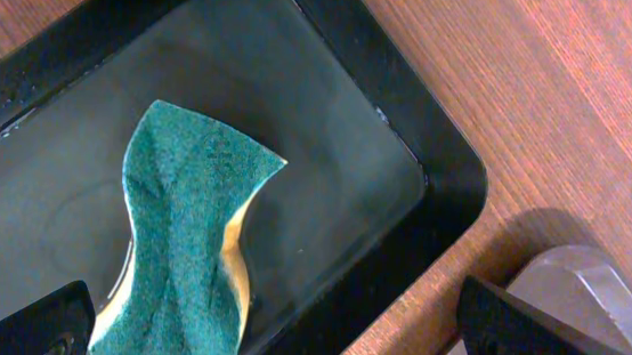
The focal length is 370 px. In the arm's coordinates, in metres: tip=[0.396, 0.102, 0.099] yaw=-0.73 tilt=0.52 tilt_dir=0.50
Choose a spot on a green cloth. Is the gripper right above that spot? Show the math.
Green cloth: pixel (197, 167)
Spot straight below the gripper: (242, 242)
Offset right in the picture ≈ -0.021 m
Offset up in the picture ≈ 0.036 m
Picture right, in the arm's axes = (cos(yaw), sin(yaw)) = (cos(-0.73), sin(-0.73)) = (0.745, -0.667)
Picture up, in the arm's axes = (-sin(yaw), cos(yaw)) = (0.667, 0.745)
Move = offset right * picture right + offset up * picture up = -0.021 * (0.745, -0.667) + 0.036 * (0.667, 0.745) = (0.008, 0.041) m
Target = tip + move = (0.396, 0.102) + (0.008, 0.041) = (0.404, 0.143) m
Distance to move = sqrt(0.008^2 + 0.041^2) = 0.042 m
Lined up (within 0.02 m)? 0.042 >= 0.02, so no
